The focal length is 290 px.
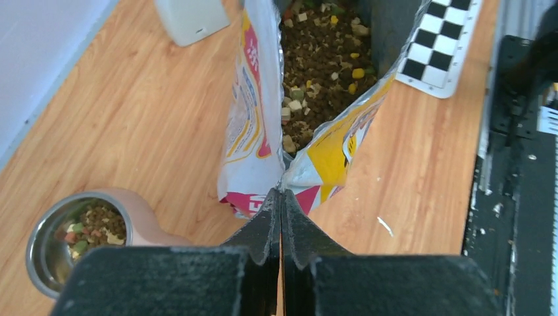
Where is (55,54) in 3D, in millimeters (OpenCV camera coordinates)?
(-403, -188, 495)

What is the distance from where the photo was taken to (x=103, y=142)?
0.462 meters

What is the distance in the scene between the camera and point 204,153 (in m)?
0.455

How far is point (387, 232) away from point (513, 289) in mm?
181

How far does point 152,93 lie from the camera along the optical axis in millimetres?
490

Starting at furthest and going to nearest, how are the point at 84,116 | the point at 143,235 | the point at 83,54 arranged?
1. the point at 83,54
2. the point at 84,116
3. the point at 143,235

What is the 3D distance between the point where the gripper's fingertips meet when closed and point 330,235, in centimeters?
28.8

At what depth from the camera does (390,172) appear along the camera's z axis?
1.455ft

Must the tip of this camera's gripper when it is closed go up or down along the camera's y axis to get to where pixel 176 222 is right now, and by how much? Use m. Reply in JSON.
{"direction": "down", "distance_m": 0.075}

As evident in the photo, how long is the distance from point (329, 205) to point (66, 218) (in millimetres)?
374

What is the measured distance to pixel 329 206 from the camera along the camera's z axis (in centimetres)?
42.7

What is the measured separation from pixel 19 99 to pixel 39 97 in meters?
0.028

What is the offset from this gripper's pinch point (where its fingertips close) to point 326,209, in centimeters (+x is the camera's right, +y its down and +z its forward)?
(6.5, 5.5, 27.6)

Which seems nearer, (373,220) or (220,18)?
(373,220)

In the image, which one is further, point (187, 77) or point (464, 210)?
point (187, 77)

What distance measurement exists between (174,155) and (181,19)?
229 millimetres

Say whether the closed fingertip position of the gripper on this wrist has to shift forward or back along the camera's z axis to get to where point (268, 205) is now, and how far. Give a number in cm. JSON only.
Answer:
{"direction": "back", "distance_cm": 3.3}

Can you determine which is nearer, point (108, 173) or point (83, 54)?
point (108, 173)

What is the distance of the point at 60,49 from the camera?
1.644ft

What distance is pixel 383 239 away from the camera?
41.2cm

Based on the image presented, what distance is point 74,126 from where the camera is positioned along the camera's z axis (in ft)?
1.545

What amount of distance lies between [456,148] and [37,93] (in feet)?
2.326

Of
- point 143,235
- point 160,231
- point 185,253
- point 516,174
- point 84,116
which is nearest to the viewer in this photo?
point 185,253

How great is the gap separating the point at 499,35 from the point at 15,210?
0.874m

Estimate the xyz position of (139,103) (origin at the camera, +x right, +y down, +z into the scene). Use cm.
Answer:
(-24.8, -9.8, 48.4)

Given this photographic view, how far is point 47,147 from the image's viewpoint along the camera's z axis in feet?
1.507

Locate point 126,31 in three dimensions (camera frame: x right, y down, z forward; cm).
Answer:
(-29.8, -24.4, 53.2)
